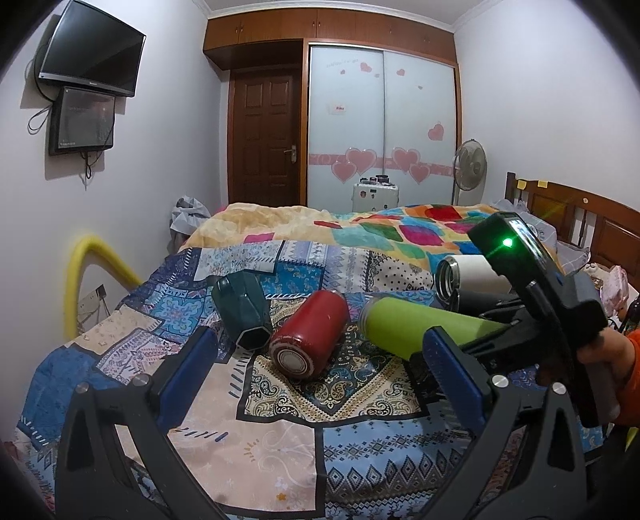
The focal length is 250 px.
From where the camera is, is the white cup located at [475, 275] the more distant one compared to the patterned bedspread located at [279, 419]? yes
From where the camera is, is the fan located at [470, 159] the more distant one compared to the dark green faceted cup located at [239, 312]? yes
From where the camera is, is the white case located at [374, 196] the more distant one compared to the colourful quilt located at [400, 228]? yes
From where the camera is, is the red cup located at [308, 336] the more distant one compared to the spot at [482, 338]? yes
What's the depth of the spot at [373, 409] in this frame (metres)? 0.190
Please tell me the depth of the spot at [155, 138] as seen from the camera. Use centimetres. 123.4
